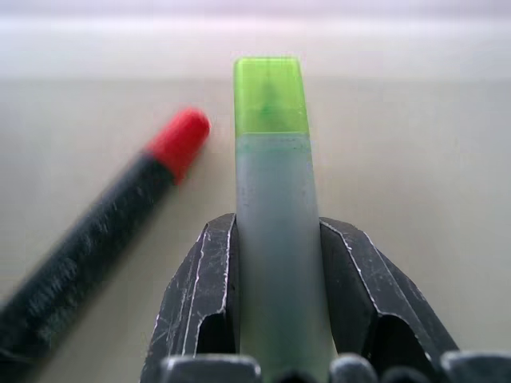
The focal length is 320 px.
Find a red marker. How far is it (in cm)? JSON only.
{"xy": [46, 303], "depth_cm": 9.1}
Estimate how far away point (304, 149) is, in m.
0.095
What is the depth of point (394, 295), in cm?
6.1
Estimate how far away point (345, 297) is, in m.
0.069
